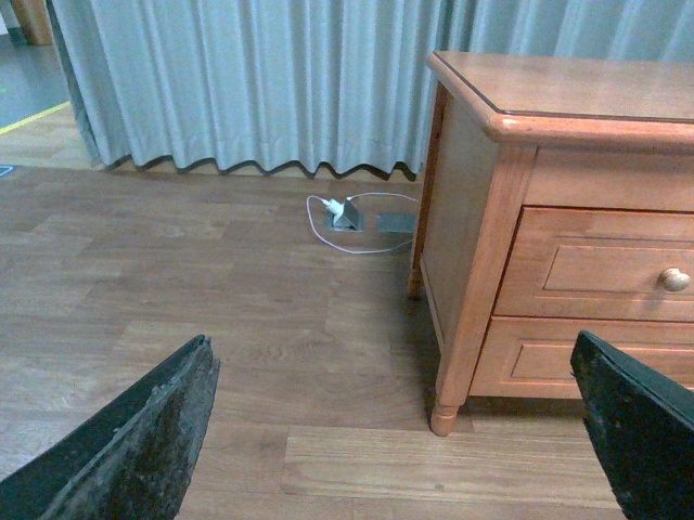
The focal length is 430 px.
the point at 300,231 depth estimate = 1.24 metres
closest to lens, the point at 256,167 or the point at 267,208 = the point at 267,208
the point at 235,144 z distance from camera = 1.52 metres
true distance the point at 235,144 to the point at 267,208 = 0.33 metres
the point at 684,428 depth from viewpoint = 0.07 metres
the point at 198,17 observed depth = 1.29 metres
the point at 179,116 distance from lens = 1.45 metres
